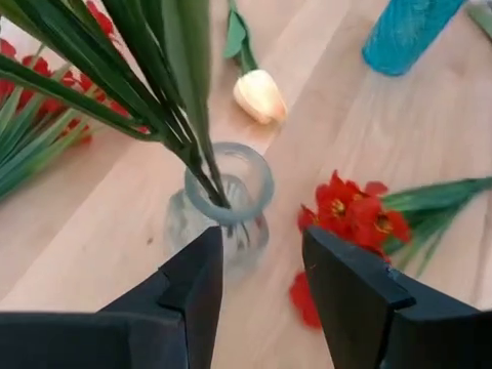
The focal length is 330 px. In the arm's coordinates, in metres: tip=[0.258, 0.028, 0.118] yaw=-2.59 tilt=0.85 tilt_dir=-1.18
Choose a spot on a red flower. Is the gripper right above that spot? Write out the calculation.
Red flower: pixel (299, 291)
Where the gripper would land: (213, 303)
Gap right in the picture ≈ 0.057 m
Gap up in the picture ≈ 0.007 m
Picture right, in the arm's axes = (cos(yaw), sin(yaw)) = (cos(-2.59), sin(-2.59)) = (-0.852, -0.524)
Picture up, in the arm's axes = (-sin(yaw), cos(yaw)) = (0.524, -0.852)
Move = gap right × picture right + gap up × picture up = 0.057 × (-0.852, -0.524) + 0.007 × (0.524, -0.852) = (-0.045, -0.036) m
Target = tip + move = (0.258, 0.028) + (-0.045, -0.036) = (0.213, -0.008) m
Length of the move = √((-0.045)² + (-0.036)²) = 0.058 m
Lined up (within 0.02 m)? 0.058 ≥ 0.02, so no
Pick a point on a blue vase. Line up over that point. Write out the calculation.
Blue vase: pixel (413, 21)
Where the gripper would land: (213, 303)
Gap right in the picture ≈ 0.160 m
Gap up in the picture ≈ 0.226 m
Picture right, in the arm's axes = (cos(yaw), sin(yaw)) = (cos(-2.59), sin(-2.59)) = (-0.852, -0.524)
Picture up, in the arm's axes = (-sin(yaw), cos(yaw)) = (0.524, -0.852)
Move = gap right × picture right + gap up × picture up = 0.160 × (-0.852, -0.524) + 0.226 × (0.524, -0.852) = (-0.018, -0.276) m
Target = tip + move = (0.258, 0.028) + (-0.018, -0.276) = (0.240, -0.248) m
Length of the move = √((-0.018)² + (-0.276)²) = 0.277 m
Lined up before the move (within 0.02 m)? 0.277 ≥ 0.02, so no
